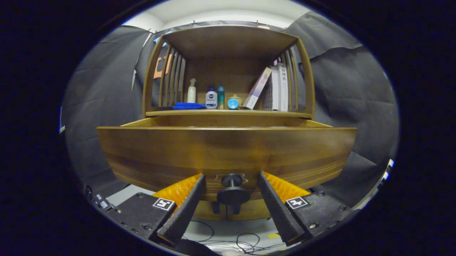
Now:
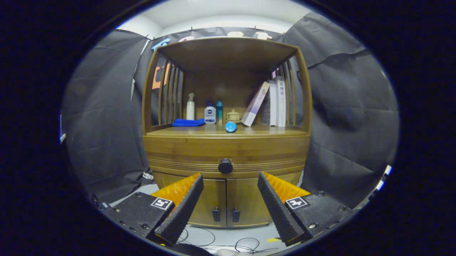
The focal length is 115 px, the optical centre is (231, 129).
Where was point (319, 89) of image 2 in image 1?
[321, 80]
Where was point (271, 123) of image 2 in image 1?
[273, 107]
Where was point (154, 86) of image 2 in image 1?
[155, 76]
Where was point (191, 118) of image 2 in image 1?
[192, 101]
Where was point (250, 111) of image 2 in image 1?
[253, 94]
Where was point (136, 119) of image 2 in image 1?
[136, 109]
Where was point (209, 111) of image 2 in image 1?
[211, 96]
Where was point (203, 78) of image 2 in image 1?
[205, 65]
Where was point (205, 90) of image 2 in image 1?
[207, 76]
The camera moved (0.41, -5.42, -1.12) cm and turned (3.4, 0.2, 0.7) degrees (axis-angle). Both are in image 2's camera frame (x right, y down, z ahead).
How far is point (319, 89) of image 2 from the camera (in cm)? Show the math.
Match in image 1: (321, 80)
Lens distortion: too large to triangulate
Estimated depth ≈ 67.0 cm
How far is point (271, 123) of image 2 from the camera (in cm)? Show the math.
Match in image 1: (273, 107)
Lens distortion: too large to triangulate
Estimated depth ≈ 49.8 cm
